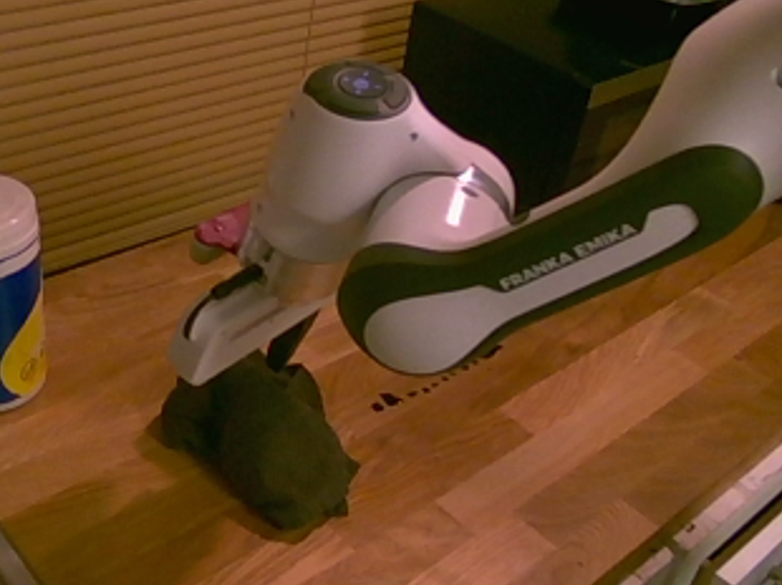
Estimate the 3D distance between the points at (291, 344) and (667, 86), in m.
0.43
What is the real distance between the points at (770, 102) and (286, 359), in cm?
49.0
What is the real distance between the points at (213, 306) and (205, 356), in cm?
4.4
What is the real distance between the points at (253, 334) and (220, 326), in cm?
5.7
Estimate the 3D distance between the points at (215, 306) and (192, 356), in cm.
5.0
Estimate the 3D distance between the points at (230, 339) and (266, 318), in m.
0.04
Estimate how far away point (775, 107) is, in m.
0.53
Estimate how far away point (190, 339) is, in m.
0.76
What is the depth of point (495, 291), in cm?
60.1
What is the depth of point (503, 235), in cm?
59.3
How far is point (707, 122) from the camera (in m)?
0.54
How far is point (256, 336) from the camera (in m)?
0.80
